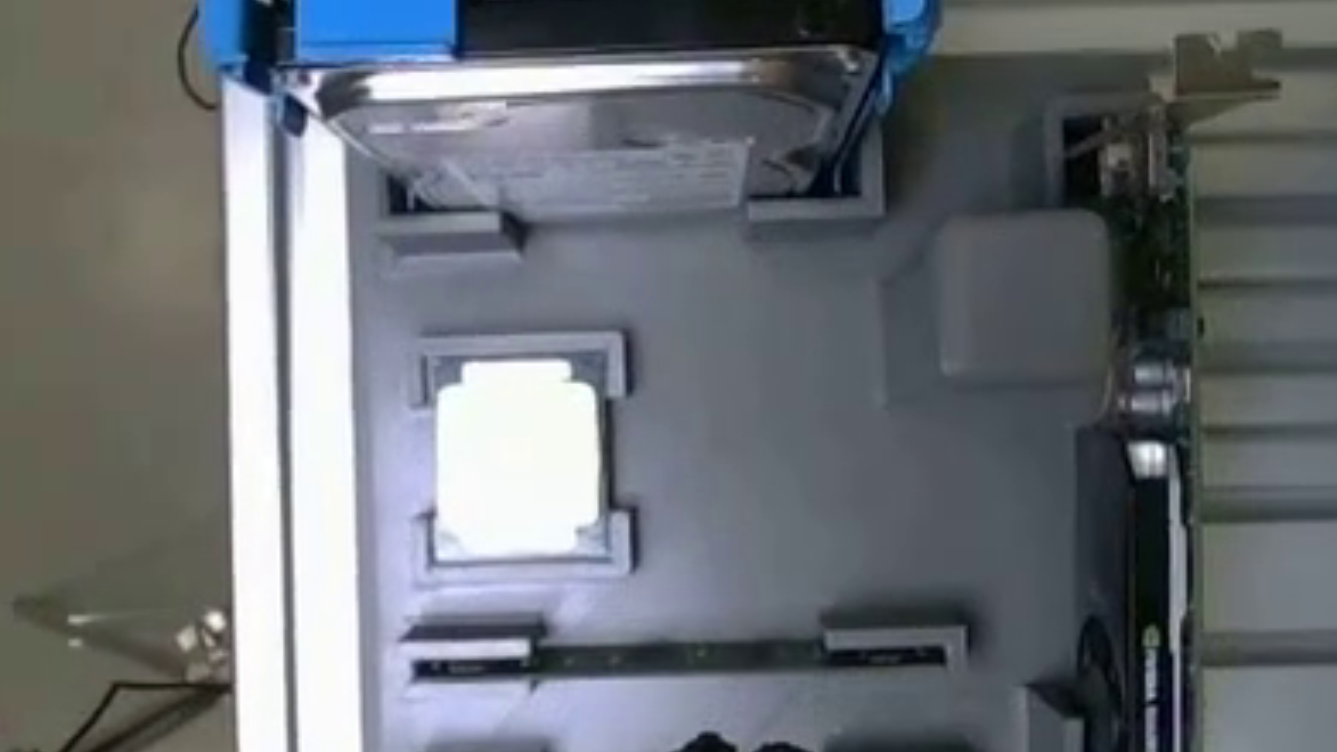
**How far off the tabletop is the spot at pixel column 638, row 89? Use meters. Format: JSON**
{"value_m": 0.151}

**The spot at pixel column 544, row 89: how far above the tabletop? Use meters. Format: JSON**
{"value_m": 0.153}

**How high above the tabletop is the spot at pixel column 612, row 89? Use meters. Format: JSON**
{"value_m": 0.151}

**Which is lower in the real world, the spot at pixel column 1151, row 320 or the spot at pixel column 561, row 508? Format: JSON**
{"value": "spot at pixel column 561, row 508"}

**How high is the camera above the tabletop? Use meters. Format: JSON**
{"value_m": 0.368}

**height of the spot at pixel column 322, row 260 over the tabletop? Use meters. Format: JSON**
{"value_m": 0.000}

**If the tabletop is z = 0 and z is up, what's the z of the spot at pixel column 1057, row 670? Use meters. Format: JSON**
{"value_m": 0.017}

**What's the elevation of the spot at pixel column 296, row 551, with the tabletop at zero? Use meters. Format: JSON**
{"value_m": 0.000}

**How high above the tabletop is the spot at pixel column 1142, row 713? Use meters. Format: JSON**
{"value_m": 0.083}

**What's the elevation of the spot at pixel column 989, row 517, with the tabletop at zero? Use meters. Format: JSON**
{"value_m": 0.015}

